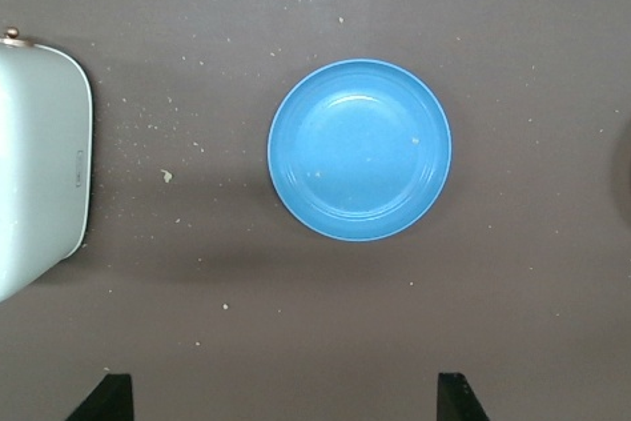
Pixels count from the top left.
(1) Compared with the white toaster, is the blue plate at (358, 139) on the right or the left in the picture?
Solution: Right
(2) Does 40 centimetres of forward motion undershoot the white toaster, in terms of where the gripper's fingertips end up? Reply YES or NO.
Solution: NO
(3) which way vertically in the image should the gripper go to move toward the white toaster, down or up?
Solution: Up
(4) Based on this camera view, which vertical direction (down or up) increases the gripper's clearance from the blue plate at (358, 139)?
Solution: Down
